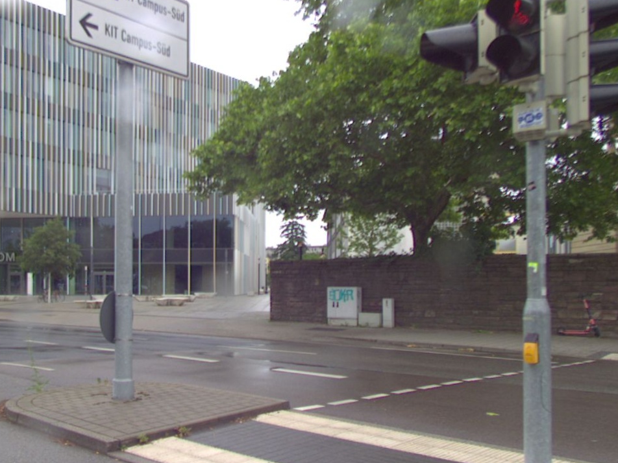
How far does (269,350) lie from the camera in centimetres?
1596

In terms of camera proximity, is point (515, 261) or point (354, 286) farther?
point (354, 286)

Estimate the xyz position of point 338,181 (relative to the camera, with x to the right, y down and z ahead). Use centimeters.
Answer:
(80, -143, 1989)

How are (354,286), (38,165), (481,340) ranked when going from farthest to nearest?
(38,165) → (354,286) → (481,340)

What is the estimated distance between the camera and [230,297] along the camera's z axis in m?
62.4

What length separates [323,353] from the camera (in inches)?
574

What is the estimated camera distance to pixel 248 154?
21343 mm

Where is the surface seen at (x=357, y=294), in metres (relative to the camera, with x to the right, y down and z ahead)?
(1.61, 2.14, 23.01)

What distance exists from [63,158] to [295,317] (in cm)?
4628

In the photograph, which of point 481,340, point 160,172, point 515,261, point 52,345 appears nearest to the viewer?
point 52,345

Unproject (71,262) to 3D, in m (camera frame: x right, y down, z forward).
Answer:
(-16.46, 2.06, 43.10)

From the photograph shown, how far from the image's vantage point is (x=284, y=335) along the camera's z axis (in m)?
20.7

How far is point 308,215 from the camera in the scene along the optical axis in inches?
1205

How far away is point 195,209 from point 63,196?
13.5m

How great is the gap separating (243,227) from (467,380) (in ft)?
209

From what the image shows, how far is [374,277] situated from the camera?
2316 centimetres

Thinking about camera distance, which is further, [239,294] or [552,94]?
[239,294]

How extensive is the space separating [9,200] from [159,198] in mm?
14318

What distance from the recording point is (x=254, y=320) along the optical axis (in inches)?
1084

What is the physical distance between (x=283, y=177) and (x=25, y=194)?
156 ft

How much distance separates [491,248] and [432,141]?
4316mm

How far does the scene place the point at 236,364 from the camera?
12.0m
